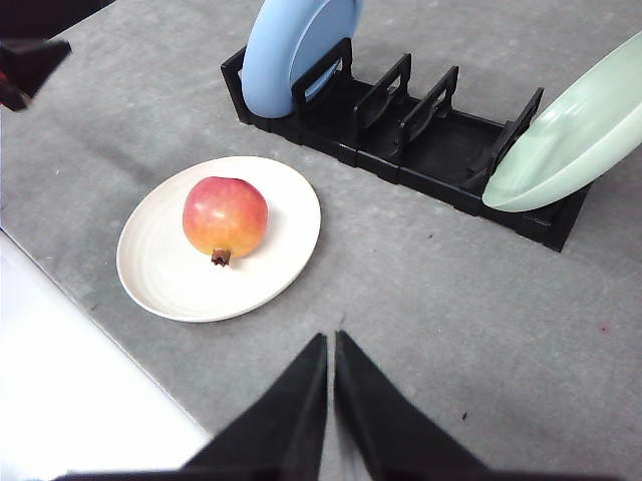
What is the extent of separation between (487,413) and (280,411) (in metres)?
0.300

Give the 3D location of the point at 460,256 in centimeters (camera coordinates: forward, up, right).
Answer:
(41.9, -1.6, 12.1)

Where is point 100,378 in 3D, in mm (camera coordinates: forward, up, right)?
(396, -121, -199)

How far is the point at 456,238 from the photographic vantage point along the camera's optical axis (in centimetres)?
43.1

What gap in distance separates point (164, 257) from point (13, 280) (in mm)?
170

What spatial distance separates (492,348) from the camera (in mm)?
365

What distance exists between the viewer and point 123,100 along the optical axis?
643mm

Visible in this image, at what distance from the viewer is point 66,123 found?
62.9 cm

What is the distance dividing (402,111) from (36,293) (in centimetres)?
43.9

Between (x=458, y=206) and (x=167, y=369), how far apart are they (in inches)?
12.17

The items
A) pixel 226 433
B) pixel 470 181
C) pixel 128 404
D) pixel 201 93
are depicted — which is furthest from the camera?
pixel 201 93

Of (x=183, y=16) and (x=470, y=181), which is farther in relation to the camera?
(x=183, y=16)

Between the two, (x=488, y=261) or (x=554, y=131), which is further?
(x=554, y=131)

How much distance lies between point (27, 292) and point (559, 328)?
503 mm

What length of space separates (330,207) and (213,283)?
0.465 feet

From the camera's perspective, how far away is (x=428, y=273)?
0.414 m

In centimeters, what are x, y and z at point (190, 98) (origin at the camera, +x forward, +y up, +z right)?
(62.6, 19.3, -19.2)

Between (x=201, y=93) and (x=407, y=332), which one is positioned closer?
(x=407, y=332)

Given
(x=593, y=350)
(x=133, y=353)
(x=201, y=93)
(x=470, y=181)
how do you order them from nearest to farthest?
(x=593, y=350), (x=133, y=353), (x=470, y=181), (x=201, y=93)

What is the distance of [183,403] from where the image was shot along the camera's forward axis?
0.373 metres

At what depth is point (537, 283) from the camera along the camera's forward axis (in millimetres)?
392

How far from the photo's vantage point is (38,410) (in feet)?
1.269

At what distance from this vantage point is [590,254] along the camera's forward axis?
0.402 meters
